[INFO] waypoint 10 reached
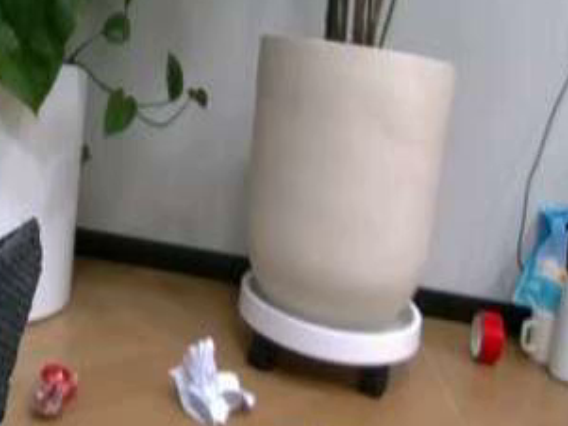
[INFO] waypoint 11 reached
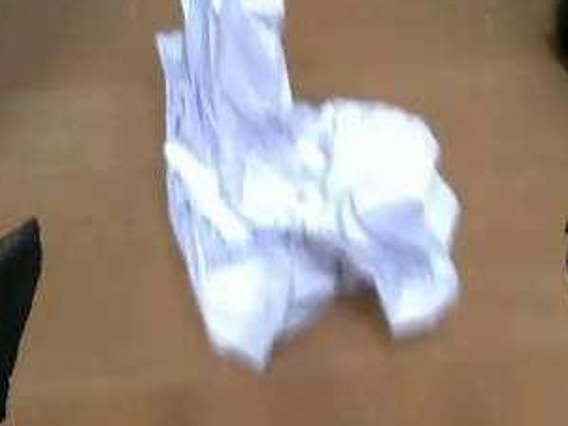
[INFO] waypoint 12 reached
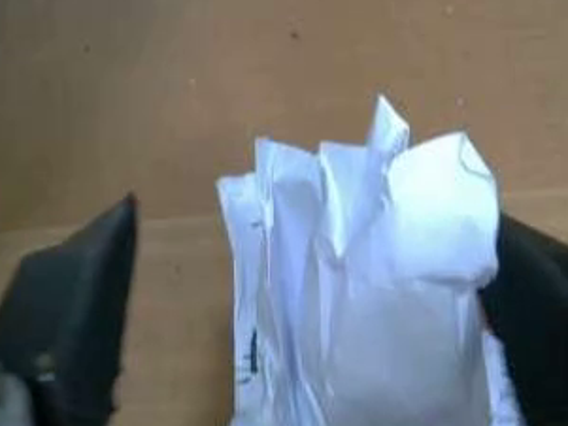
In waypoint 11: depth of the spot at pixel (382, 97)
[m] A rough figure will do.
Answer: 0.3 metres.
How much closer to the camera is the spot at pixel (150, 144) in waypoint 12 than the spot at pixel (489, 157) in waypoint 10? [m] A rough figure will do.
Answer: 1.4 metres.
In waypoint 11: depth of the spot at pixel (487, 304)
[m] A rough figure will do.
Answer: 0.3 metres.
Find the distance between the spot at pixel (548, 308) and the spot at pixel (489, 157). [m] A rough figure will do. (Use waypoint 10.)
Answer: 0.3 metres.
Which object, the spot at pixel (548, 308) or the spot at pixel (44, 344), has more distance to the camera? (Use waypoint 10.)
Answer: The spot at pixel (548, 308).
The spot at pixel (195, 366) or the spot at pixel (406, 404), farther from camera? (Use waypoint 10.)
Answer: The spot at pixel (406, 404).
